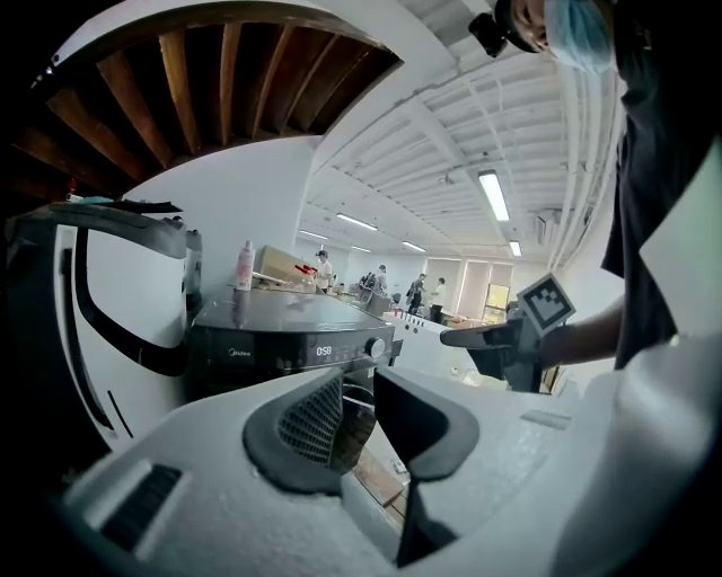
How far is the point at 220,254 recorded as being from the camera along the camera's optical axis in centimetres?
128.5

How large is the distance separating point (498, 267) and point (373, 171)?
4.461 metres

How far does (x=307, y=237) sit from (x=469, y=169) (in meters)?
4.972

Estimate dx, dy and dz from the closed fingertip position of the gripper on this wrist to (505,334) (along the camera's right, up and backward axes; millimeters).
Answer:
(184, -10, -74)

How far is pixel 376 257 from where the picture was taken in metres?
5.387

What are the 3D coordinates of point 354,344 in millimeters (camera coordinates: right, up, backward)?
(-21, -171, -488)

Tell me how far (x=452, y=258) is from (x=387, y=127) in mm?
4367

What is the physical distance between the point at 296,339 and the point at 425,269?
206.94 inches

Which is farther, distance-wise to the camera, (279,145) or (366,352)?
(279,145)

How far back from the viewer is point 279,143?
1349mm

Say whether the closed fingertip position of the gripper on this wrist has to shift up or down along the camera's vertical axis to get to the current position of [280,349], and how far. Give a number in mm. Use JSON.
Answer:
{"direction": "down", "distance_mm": 94}

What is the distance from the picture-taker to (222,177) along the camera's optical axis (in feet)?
3.690

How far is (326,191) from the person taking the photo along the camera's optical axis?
330.0 cm

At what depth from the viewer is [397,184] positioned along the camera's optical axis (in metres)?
2.665

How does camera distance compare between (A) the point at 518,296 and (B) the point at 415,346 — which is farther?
(B) the point at 415,346

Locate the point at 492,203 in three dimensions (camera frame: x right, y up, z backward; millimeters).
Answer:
(1701, 1085, -1782)

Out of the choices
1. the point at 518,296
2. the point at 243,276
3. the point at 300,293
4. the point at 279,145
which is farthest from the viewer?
the point at 279,145

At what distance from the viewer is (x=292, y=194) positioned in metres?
1.625

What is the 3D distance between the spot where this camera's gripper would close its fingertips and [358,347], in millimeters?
409

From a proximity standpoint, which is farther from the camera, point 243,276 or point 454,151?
point 454,151

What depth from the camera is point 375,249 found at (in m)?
5.481

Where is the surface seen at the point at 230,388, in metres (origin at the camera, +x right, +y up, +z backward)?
(-0.301, -0.235, -0.302)

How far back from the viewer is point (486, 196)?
208.4 centimetres

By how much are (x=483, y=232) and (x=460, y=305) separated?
2.248 m

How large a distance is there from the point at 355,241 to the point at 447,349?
3.991 meters

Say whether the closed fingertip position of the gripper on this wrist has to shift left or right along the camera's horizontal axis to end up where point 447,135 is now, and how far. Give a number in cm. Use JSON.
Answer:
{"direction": "right", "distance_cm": 86.2}

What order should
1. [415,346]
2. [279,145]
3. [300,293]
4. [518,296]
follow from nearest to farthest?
[518,296], [300,293], [279,145], [415,346]
